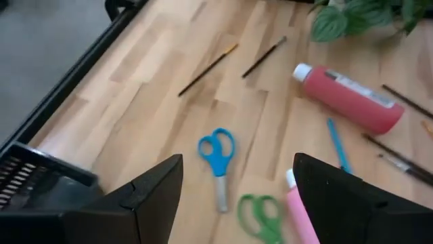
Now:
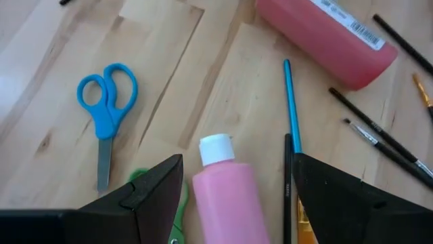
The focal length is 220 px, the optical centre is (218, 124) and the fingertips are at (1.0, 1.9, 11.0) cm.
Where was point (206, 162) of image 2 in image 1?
[291, 185]
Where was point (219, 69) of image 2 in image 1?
[285, 128]
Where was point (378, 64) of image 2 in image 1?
[392, 117]
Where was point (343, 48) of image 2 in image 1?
[366, 108]
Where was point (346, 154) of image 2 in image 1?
[386, 179]
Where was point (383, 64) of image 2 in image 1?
[396, 116]
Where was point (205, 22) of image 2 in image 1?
[270, 99]
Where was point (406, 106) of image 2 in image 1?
[423, 143]
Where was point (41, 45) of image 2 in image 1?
[170, 121]
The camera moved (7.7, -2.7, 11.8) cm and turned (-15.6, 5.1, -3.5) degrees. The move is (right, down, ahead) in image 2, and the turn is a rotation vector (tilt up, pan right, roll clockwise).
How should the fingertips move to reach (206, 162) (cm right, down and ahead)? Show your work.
Match in image 1: (291, 185)
Lens distortion: small
With the camera's turn undone = (291, 185) rotated by (15.6, -5.1, 3.5) degrees = (266, 126)
Parallax in x = 266 - 206 = 60 px
Pixels from centre = 266 - 218 = 48 px
Depth = (focal length * move right - pixels from centre * move ahead) / parallax = (220 * 7.7 - 48 * 11.8) / 60 = (1694 - 566.4) / 60 = 1127.6 / 60 = 18.8 cm
Right of the camera = (x - centre x) * depth / focal length = (206 - 218) * 18.8 / 220 = -1.0 cm
Down from the camera = (y - centre y) * depth / focal length = (162 - 124) * 18.8 / 220 = 3.2 cm
Offset = (right, down, depth) - fingertips = (-1.0, 3.2, 18.8) - (1.0, 1.9, 11.0) = (-2.0, 1.3, 7.8) cm
If I closed now, would that point be between the fingertips? no
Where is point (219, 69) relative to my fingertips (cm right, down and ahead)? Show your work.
Match in image 1: (285, 128)
Lens distortion: small
With the camera's turn undone = (285, 128) rotated by (15.6, -5.1, 3.5) degrees = (267, 71)
Parallax in x = 267 - 219 = 48 px
Pixels from centre = 267 - 218 = 49 px
Depth = (focal length * move right - pixels from centre * move ahead) / parallax = (220 * 7.7 - 49 * 11.8) / 48 = (1694 - 578.2) / 48 = 1115.8 / 48 = 23.2 cm
Right of the camera = (x - centre x) * depth / focal length = (219 - 218) * 23.2 / 220 = 0.1 cm
Down from the camera = (y - centre y) * depth / focal length = (69 - 124) * 23.2 / 220 = -5.8 cm
Offset = (right, down, depth) - fingertips = (0.1, -5.8, 23.2) - (1.0, 1.9, 11.0) = (-0.9, -7.7, 12.2) cm
If I closed now, would that point be between the fingertips? no
